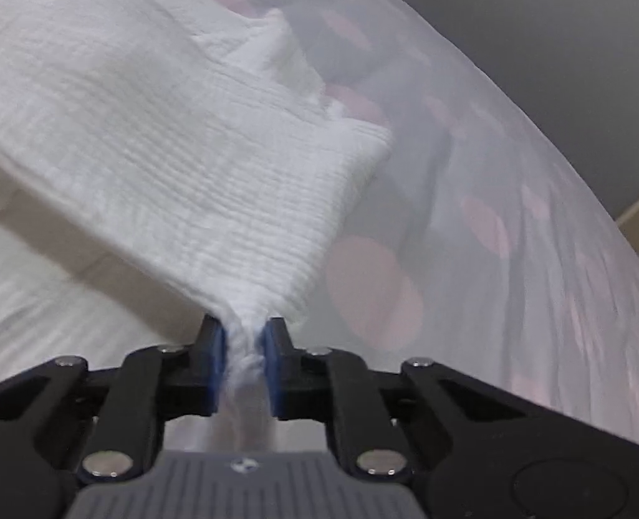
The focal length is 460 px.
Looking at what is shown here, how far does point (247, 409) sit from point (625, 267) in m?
0.850

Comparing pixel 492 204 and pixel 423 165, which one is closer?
pixel 423 165

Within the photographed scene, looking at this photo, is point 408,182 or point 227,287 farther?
point 408,182

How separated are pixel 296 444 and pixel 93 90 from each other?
15.1cm

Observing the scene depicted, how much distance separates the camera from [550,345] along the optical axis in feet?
1.076

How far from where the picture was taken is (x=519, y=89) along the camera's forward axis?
59.14 inches

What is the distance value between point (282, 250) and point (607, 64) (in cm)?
173.2

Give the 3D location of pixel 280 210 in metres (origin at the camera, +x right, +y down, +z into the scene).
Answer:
(-0.015, -0.018, 0.173)

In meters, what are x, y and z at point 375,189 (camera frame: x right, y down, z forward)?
(0.035, -0.043, 0.288)

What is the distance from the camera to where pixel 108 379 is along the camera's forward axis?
0.265 ft

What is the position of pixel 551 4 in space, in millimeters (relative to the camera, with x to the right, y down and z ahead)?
(860, -857, 1320)

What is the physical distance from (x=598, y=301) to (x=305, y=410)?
1.695ft

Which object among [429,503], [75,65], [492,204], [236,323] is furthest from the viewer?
[492,204]

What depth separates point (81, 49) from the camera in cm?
16.4

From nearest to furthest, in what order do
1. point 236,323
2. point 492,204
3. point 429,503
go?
point 429,503, point 236,323, point 492,204

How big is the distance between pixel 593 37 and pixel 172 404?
1790 millimetres

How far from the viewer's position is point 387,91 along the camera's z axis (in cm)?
41.2

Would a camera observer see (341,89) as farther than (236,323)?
Yes

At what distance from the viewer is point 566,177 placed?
31.29 inches

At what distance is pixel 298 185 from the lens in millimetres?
185

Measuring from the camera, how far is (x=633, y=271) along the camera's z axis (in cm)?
77.8

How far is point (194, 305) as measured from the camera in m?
0.135

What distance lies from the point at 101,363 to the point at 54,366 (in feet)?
0.173
